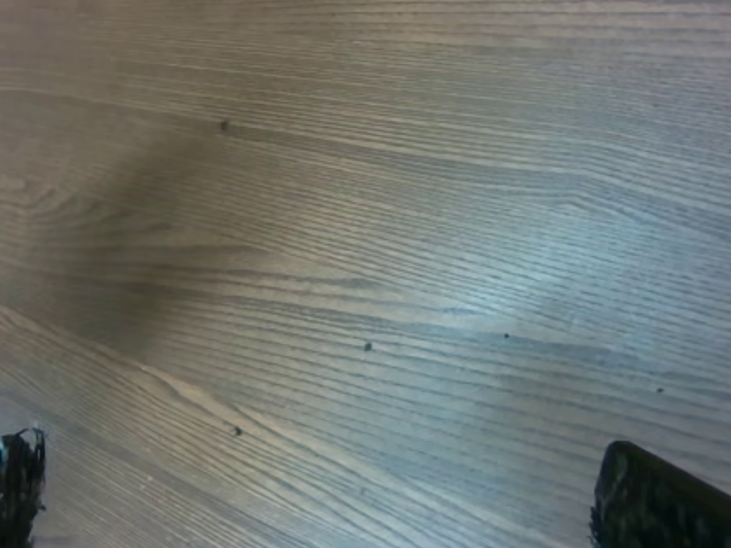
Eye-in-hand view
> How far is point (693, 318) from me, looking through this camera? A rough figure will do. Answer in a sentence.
The estimated depth of point (693, 318) from the camera is 34 centimeters.
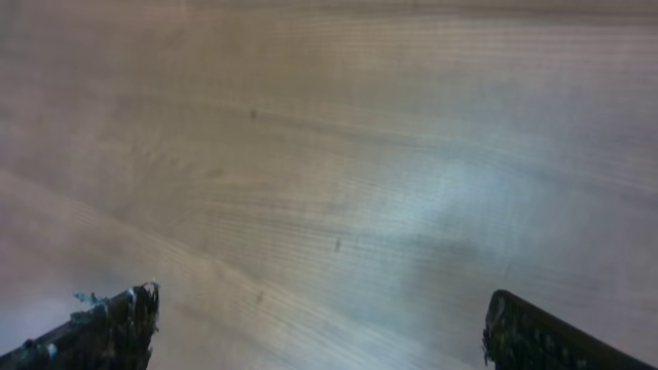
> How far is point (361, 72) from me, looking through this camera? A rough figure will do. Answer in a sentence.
The estimated depth of point (361, 72) from the camera is 42 centimeters.
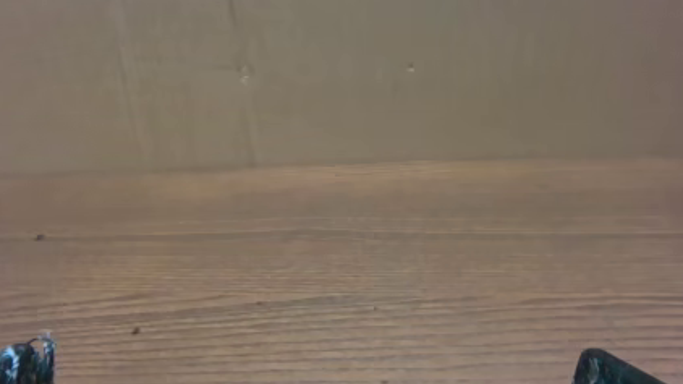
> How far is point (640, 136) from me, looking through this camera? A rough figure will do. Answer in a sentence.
The estimated depth of point (640, 136) from the camera is 60 centimeters.
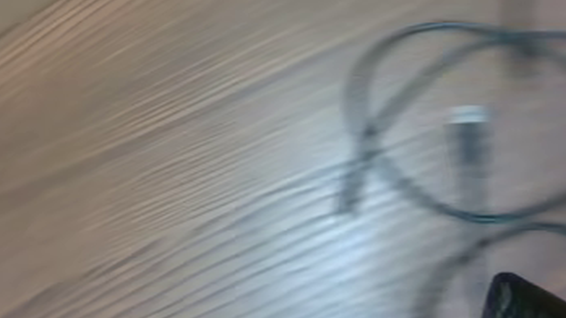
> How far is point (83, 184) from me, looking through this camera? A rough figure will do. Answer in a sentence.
The estimated depth of point (83, 184) from the camera is 46 centimeters.
